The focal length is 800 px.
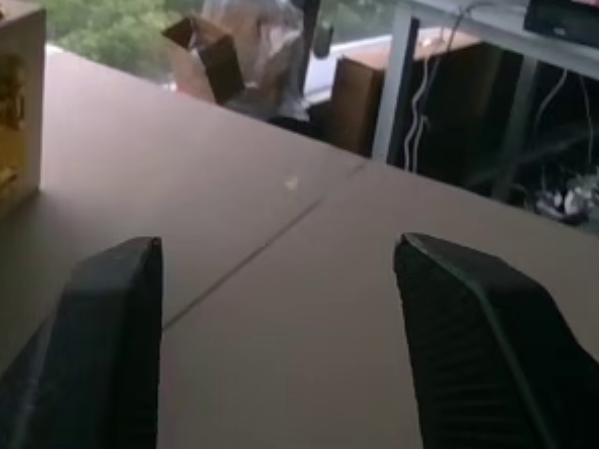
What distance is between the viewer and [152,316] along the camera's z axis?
0.280 ft

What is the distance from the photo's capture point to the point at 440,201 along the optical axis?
1.977ft

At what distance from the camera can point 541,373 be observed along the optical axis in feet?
0.234

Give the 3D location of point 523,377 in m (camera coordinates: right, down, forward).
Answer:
(0.019, 0.013, 0.071)

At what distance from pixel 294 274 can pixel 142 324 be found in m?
0.397

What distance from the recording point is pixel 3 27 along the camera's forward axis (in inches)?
16.55

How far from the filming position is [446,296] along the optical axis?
0.087 metres

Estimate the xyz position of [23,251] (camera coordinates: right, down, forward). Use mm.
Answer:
(-161, 16, 451)

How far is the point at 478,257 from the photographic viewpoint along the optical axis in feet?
0.302

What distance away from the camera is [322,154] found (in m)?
0.653

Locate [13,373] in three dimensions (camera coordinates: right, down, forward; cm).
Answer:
(-2.5, 1.3, 6.9)

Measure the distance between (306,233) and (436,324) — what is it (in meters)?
0.432

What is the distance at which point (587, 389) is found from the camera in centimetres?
7.1

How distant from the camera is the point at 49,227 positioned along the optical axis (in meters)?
0.477
